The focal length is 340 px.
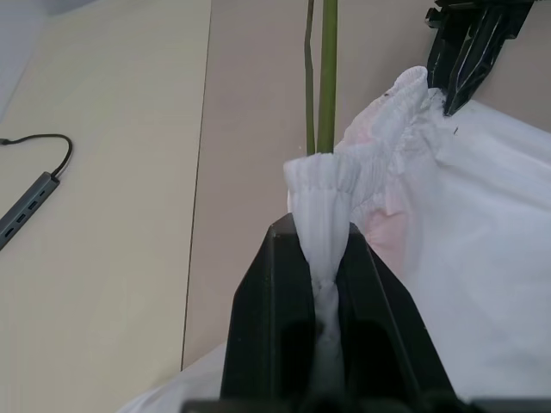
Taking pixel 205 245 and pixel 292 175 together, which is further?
pixel 205 245

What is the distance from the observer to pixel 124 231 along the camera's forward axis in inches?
13.70

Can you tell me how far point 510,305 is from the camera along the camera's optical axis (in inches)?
8.00

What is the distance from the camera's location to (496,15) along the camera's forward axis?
22.2 centimetres

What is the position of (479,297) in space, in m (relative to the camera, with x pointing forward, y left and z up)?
(0.211, -0.129, -0.057)

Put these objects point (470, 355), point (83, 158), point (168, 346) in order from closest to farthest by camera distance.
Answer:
1. point (470, 355)
2. point (168, 346)
3. point (83, 158)

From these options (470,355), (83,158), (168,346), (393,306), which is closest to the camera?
(393,306)

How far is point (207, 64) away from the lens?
17.32 inches

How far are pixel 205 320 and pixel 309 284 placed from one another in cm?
22.9

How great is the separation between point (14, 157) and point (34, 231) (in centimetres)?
17.2

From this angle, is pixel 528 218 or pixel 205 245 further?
pixel 205 245

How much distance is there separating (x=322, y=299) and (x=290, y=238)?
14mm

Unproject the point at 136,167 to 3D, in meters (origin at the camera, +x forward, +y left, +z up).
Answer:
(0.390, 0.159, 0.046)

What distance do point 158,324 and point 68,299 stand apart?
0.12m

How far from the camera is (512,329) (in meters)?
0.20

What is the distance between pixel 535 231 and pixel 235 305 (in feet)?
0.77

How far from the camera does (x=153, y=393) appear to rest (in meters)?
0.25

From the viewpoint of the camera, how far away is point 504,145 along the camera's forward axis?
0.795 feet

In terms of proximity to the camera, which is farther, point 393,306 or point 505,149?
point 505,149

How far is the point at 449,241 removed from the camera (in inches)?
9.12

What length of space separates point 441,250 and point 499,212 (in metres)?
0.05

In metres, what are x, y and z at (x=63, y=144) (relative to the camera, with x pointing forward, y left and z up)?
(0.468, 0.294, 0.089)

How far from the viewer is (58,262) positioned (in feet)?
1.19
